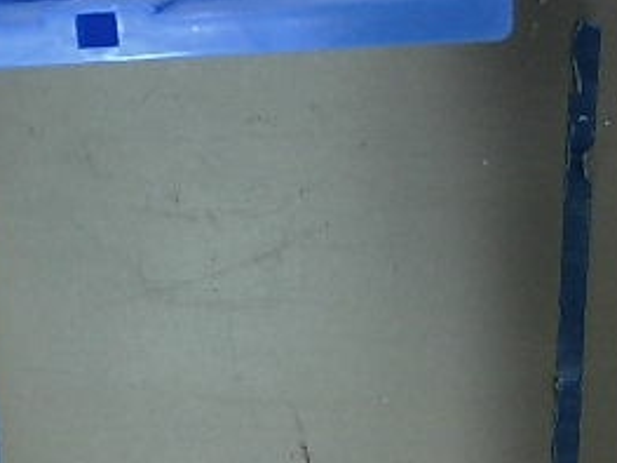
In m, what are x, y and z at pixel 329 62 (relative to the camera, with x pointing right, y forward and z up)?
(0.008, 0.406, 0.063)

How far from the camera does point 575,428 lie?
0.438 meters

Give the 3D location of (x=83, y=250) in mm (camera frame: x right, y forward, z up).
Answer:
(-91, 435, -8)

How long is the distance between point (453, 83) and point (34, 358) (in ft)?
0.671

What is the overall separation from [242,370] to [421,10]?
0.218 meters

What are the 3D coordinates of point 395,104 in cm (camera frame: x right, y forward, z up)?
(3.2, 40.9, 4.7)

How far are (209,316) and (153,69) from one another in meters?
0.101

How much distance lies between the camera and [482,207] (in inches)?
16.41

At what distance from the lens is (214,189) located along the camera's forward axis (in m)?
0.423

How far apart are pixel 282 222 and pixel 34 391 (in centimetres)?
13.1

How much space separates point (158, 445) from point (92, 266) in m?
0.082

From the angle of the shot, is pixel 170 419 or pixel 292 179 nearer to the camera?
pixel 292 179

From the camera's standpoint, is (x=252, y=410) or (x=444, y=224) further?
(x=252, y=410)

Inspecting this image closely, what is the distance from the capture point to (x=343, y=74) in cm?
40.7

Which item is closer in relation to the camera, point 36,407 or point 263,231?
point 263,231

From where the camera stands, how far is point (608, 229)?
415 mm

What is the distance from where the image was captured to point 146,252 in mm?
433

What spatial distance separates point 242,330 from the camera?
438 mm

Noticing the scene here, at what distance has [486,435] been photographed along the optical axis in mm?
442

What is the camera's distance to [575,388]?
0.434 meters

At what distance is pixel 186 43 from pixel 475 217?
0.180 meters
